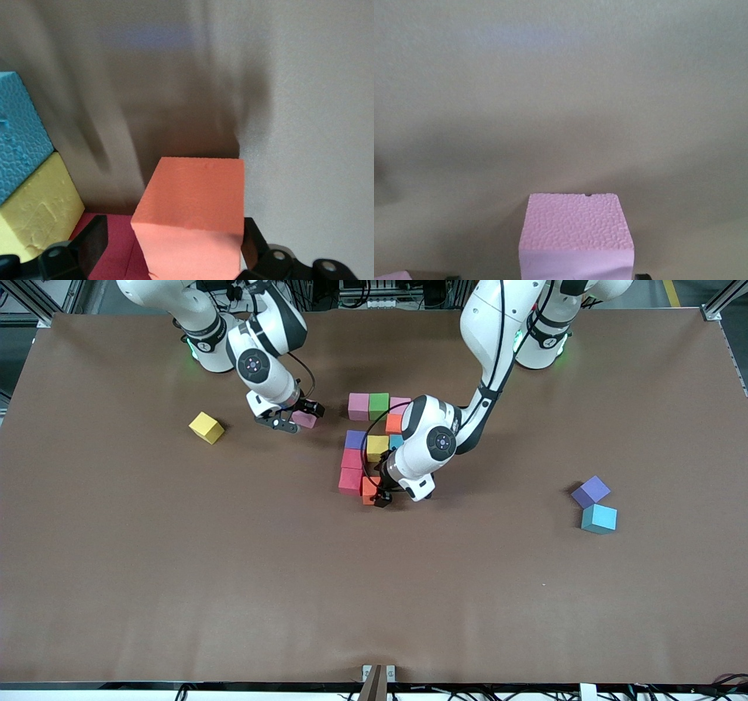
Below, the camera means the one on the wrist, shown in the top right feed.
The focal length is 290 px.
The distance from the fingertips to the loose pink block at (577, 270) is 2.4 centimetres.
